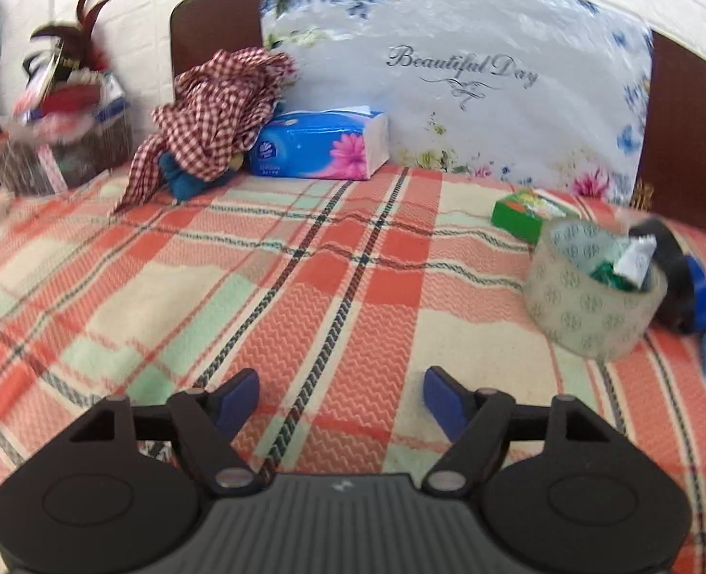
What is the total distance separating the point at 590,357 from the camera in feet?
0.536

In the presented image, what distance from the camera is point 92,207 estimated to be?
0.320 m

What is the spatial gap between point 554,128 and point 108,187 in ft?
1.792

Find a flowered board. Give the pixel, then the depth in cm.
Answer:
[455, 76], 33.8 cm

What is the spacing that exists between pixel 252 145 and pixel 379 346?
278 millimetres

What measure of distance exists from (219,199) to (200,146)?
0.177 feet

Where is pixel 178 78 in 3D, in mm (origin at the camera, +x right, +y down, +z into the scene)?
(-199, -242, 328)

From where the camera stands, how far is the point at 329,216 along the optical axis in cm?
28.2

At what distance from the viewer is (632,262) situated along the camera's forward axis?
0.148 meters

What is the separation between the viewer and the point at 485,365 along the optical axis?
163 mm

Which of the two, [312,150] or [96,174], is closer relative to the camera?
[312,150]

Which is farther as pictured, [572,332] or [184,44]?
[184,44]

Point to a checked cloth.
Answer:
(215, 110)

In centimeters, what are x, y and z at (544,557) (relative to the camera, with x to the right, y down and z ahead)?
(3.0, 4.1, 3.8)

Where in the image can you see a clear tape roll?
[590, 293]

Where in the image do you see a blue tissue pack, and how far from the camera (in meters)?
[321, 146], 0.333 meters

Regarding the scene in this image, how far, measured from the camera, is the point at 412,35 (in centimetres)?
32.4

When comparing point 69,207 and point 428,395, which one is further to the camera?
point 69,207

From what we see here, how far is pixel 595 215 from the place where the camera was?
0.994 ft

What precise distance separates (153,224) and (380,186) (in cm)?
21.2

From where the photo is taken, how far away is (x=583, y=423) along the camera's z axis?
0.236 feet

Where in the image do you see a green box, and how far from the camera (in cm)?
[525, 212], 25.1 cm
